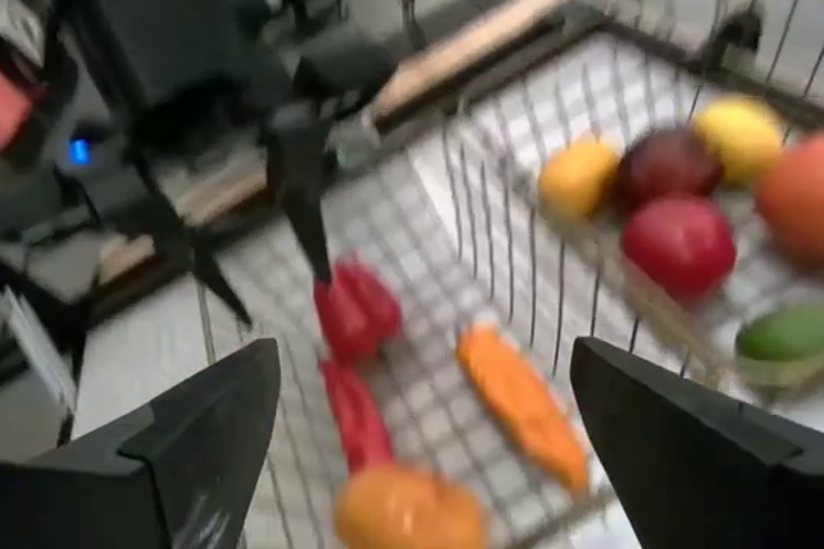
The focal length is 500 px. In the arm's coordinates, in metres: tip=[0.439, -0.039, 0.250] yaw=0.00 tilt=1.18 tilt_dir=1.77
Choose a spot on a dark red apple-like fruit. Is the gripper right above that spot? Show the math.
Dark red apple-like fruit: at (676, 237)
Going straight down, the gripper lands: below the image
Error right in the image ≈ 0.116 m
Error up in the image ≈ 0.176 m
Image right, in the arm's axes = (cos(yaw), sin(yaw)) = (cos(0.00), sin(0.00)) = (1.000, 0.000)
Image up, in the arm's axes = (-sin(yaw), cos(yaw)) = (0.000, 1.000)
Move = error right × image right + error up × image up = 0.116 × (1.000, 0.000) + 0.176 × (0.000, 1.000) = (0.116, 0.176) m
Target = tip + move = (0.439, -0.039) + (0.116, 0.176) = (0.555, 0.137) m
Distance to move = √(0.116² + 0.176²) = 0.211 m
Lined up (within 0.02 m)? 0.211 ≥ 0.02, so no
